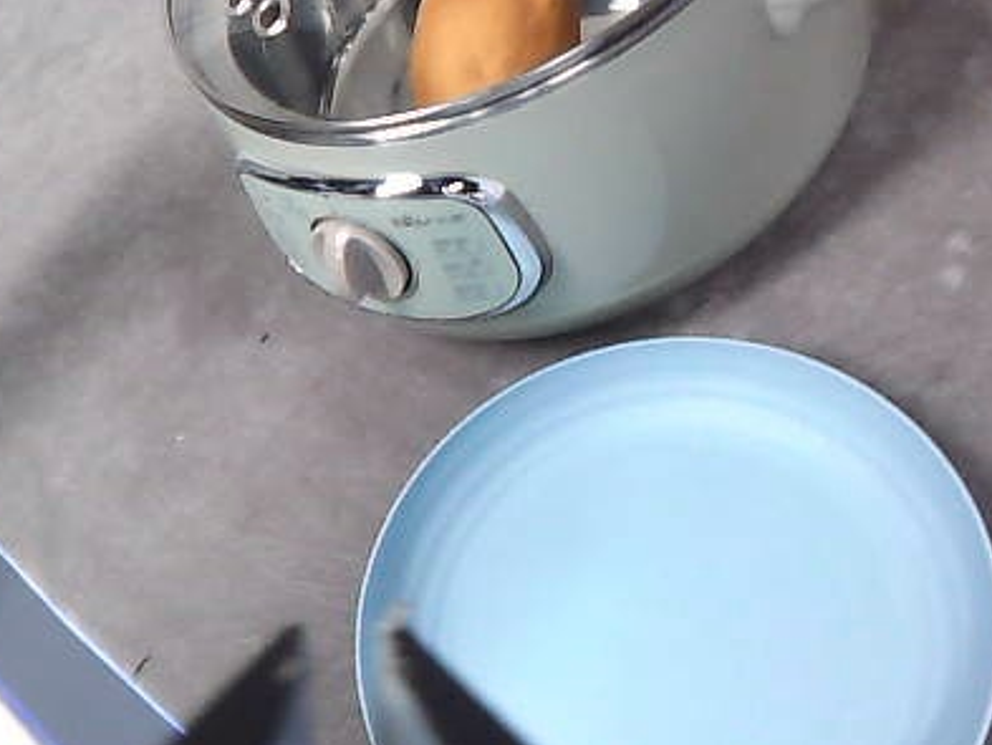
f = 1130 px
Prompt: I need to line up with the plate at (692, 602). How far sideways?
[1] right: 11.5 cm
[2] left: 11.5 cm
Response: 1

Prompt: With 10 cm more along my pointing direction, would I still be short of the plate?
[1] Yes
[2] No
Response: 1

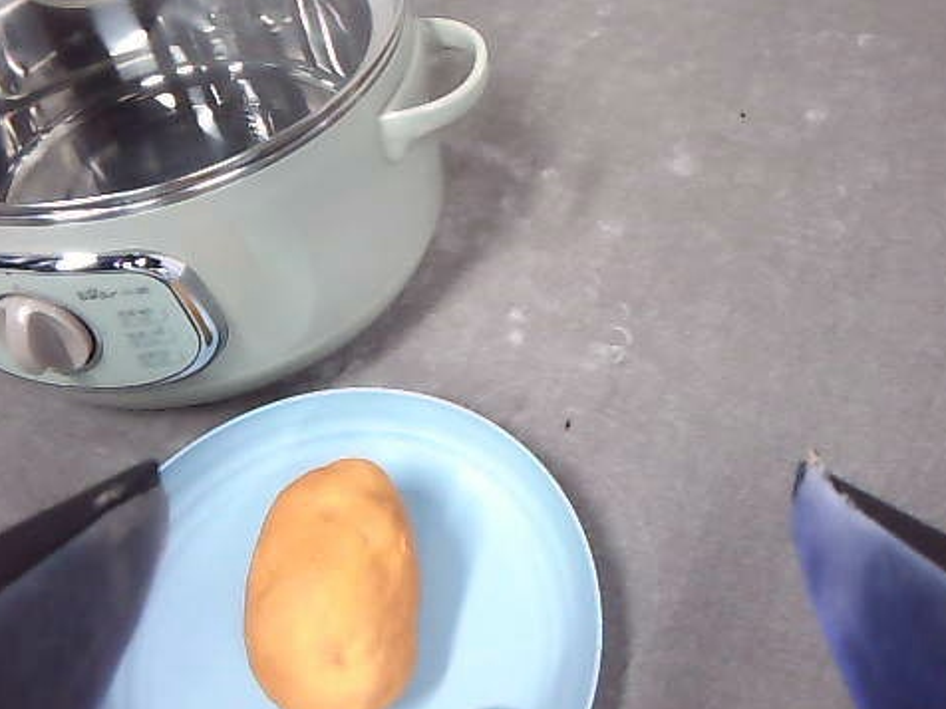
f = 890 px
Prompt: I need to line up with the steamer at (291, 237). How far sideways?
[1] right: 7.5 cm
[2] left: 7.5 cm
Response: 2

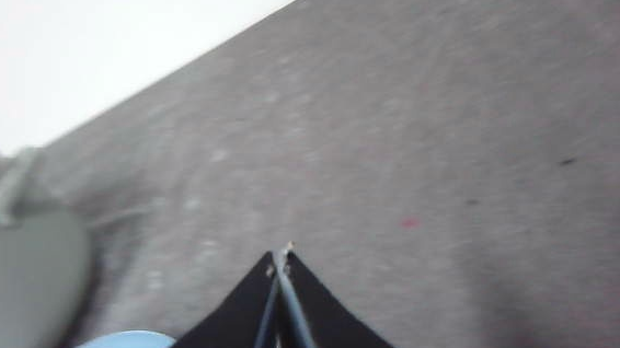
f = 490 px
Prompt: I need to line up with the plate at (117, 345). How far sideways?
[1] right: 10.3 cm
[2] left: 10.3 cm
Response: 2

